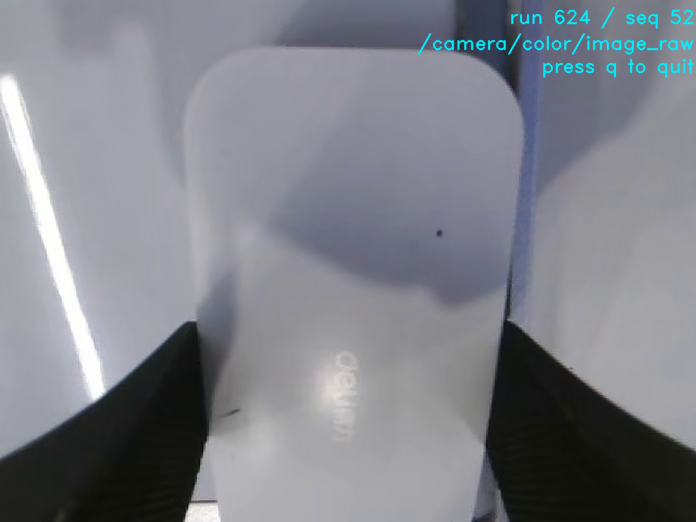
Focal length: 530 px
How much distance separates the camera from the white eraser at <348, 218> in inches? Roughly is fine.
4 inches
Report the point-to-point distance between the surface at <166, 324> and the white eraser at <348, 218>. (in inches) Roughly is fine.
3 inches
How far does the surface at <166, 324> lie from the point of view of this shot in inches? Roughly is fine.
6 inches
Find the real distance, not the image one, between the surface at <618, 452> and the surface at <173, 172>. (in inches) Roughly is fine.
4 inches
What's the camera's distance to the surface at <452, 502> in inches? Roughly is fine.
5 inches
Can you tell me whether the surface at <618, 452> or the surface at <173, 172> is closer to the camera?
The surface at <618, 452>
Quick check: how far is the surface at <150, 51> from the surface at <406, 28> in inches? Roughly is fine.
2 inches
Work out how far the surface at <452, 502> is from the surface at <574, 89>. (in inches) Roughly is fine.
4 inches
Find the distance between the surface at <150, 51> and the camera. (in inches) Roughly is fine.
5 inches
